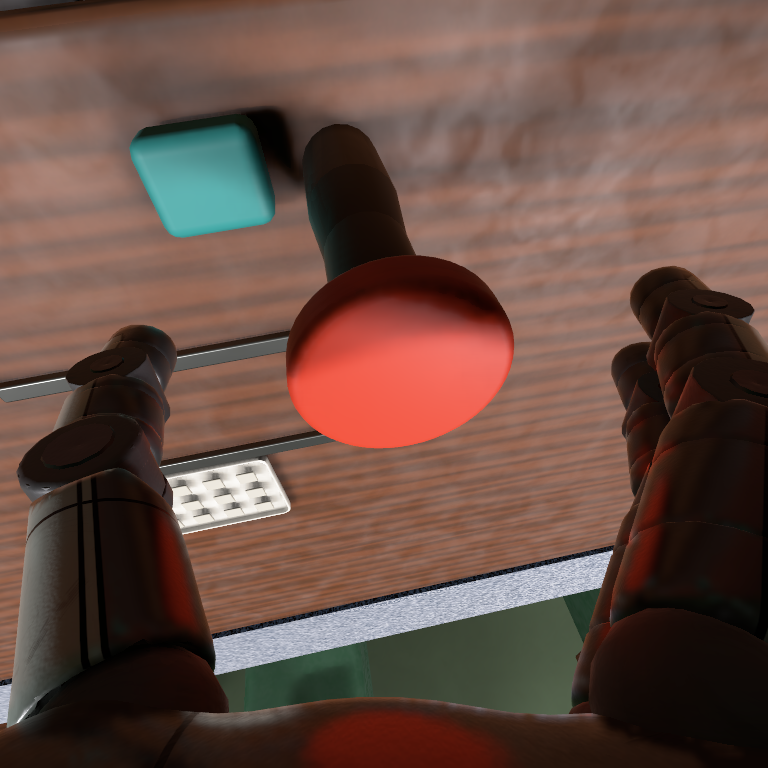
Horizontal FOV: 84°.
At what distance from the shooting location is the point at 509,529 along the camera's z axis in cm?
66.7

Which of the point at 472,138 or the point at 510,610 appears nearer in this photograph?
the point at 472,138

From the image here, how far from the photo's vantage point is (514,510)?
62.0cm

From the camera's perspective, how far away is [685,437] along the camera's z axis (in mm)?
62

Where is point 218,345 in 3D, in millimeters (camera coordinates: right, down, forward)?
(-122, -28, 314)

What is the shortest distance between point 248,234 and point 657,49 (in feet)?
0.82

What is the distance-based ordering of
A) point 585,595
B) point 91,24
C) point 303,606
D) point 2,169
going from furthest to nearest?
point 585,595 > point 303,606 > point 2,169 > point 91,24

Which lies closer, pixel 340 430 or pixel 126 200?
pixel 340 430

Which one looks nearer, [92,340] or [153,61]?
[153,61]

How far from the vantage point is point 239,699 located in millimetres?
2439

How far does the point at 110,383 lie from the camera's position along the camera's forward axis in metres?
0.10

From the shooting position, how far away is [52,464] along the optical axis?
75 millimetres

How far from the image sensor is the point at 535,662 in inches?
96.01

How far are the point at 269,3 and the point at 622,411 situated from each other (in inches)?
18.83

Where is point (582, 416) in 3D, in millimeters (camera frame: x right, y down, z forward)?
(221, 36, 475)

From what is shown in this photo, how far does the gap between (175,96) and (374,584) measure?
72.0 centimetres

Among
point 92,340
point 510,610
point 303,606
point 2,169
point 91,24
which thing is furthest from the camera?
point 510,610

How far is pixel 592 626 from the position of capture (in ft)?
0.22

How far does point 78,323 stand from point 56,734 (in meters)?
0.32

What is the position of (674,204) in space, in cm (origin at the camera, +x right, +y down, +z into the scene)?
(20.6, -12.7, 30.2)

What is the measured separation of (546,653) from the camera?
8.082 ft

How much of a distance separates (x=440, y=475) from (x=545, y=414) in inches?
5.56

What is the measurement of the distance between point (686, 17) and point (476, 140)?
11.9cm
